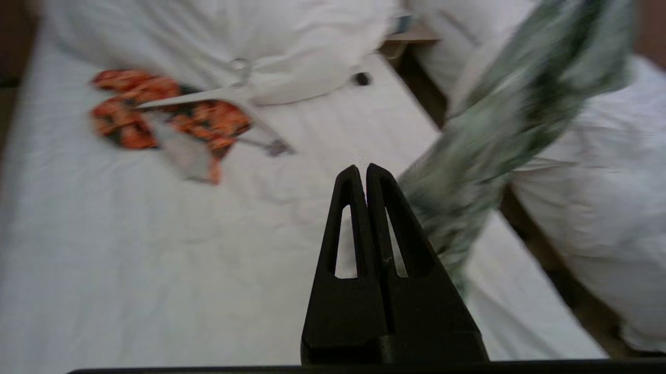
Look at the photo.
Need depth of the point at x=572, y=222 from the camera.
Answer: 111.0 centimetres.
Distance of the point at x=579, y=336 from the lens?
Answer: 74.7 centimetres.
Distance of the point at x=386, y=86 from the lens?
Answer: 125.0 centimetres.
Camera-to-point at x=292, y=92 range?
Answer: 104.1 centimetres.
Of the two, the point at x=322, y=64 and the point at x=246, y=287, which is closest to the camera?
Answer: The point at x=246, y=287.
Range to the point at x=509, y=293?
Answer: 76.7 centimetres.
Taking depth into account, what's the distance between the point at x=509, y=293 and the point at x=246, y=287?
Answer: 59.3 centimetres.
